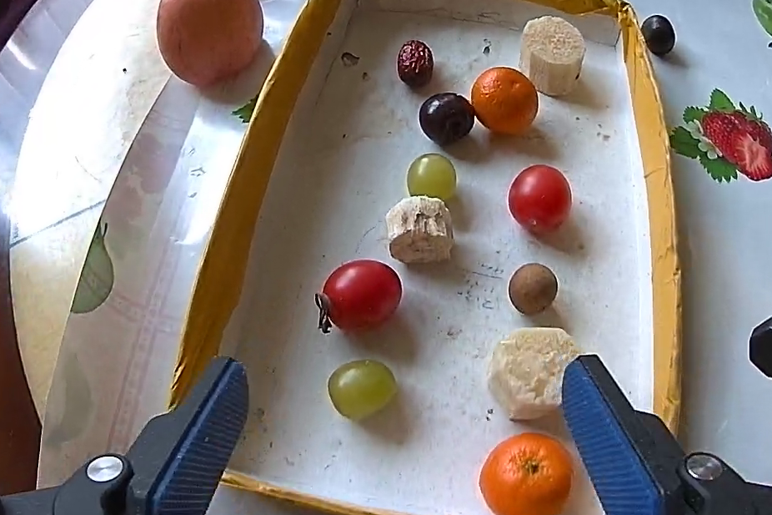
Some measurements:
Query: Moving the tray seen at <334, 137> toward the large apple: up or down, as seen in the picture?
Result: up
Query: To reach the tray seen at <334, 137>, which way would the large apple need to slide across the image, right or left?
Result: right
Query: Does the dark cherry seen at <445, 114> come in narrower than 10 mm? Reply YES or NO.
Result: NO
Query: Using the wrist camera's axes, express the position of the dark cherry seen at <445, 114> relative to the tray seen at <334, 137> as left/right, up/down and forward/back distances.
Result: 58 mm to the right, 8 mm up and 19 mm back
